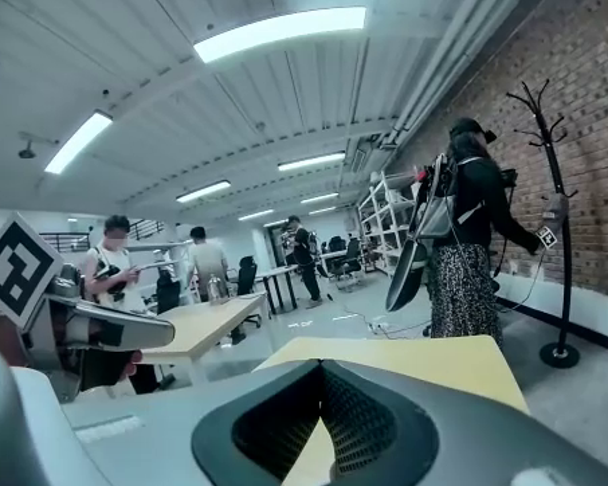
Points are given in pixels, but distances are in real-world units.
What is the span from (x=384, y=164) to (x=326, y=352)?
15.264ft

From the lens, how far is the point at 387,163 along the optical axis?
4.15 m

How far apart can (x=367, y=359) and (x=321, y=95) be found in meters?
2.92

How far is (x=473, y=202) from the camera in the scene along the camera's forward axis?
0.70 m

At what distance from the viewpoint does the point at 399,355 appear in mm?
411

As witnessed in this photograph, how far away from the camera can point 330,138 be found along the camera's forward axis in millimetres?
3154

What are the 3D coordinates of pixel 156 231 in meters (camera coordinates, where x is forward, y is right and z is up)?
(4.769, -3.877, 0.360)

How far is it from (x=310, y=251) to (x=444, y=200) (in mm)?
2771

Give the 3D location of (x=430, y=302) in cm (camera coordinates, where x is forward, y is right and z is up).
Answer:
(216.8, 156.5, -72.6)

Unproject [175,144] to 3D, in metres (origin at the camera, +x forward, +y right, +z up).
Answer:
(2.604, -1.881, 1.457)

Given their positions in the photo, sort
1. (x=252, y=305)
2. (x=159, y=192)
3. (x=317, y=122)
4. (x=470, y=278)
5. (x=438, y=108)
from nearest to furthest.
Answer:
(x=470, y=278)
(x=252, y=305)
(x=438, y=108)
(x=317, y=122)
(x=159, y=192)

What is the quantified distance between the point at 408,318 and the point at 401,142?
2935 mm

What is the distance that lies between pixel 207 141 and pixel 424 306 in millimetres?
3781

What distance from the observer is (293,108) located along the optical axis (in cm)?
251.5

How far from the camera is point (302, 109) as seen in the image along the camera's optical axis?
2.58 metres

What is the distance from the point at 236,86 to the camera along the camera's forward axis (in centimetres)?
191.4

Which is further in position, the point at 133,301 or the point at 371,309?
the point at 371,309

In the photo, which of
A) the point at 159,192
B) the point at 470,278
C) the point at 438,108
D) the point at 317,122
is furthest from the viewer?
the point at 159,192

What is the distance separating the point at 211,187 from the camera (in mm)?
3623

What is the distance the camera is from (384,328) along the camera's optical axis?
1.92 metres

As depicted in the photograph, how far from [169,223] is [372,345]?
5.63 meters

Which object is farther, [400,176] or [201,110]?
[400,176]

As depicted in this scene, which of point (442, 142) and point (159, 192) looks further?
point (159, 192)
